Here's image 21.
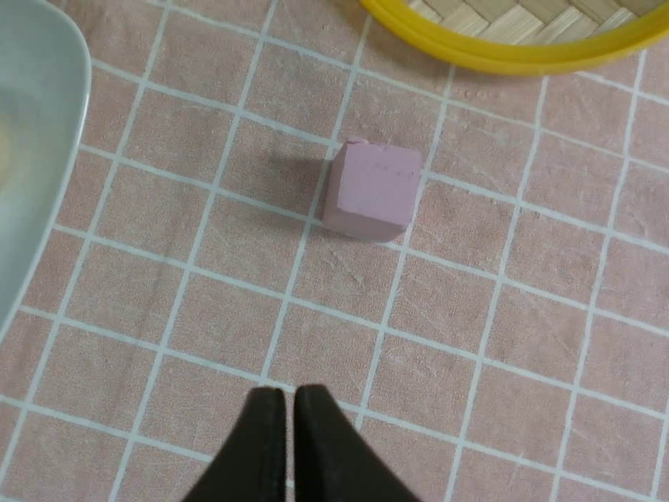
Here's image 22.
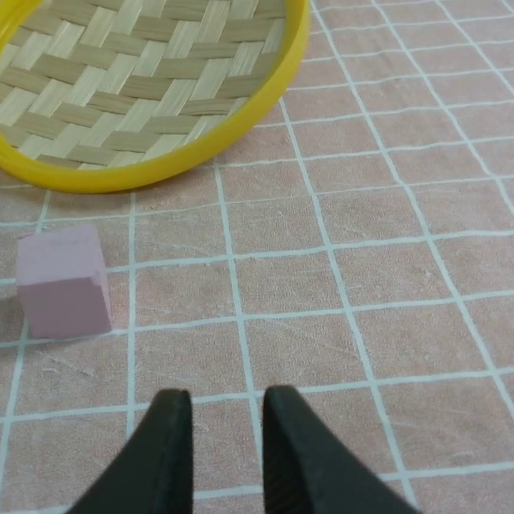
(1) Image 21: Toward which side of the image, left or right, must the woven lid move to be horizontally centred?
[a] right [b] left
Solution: [b] left
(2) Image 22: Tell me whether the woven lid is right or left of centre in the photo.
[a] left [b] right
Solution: [a] left
